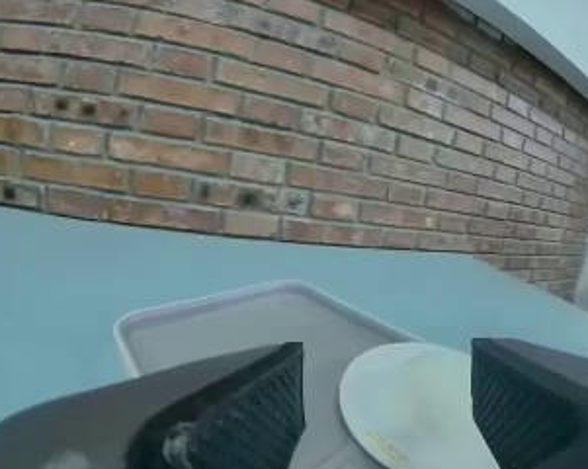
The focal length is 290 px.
Query: Does the photo show a plate? (yes/no)
Result: Yes.
Query: I'd like the distance from the camera to the spot at pixel (405, 296).
Result: 0.44 m.
Query: how far away is the spot at pixel (528, 399) from the camera in this shot
Result: 0.05 m.
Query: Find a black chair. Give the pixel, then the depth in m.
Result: The camera can't see the black chair from here.
